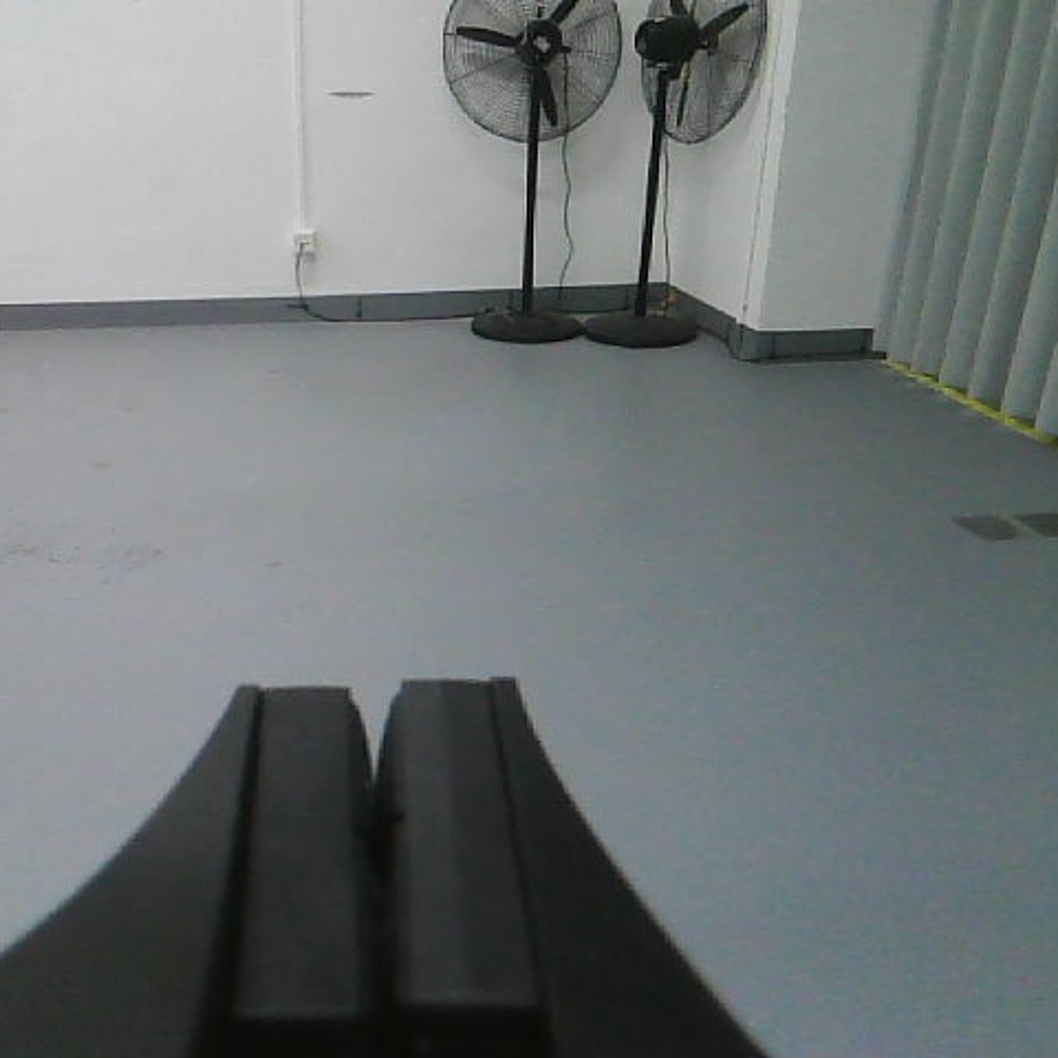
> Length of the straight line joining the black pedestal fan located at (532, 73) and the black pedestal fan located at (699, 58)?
Around 22.0 inches
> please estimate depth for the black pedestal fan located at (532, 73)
Around 147.0 inches
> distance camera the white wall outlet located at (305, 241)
Around 157.7 inches
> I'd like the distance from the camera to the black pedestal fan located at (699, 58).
Around 145.4 inches
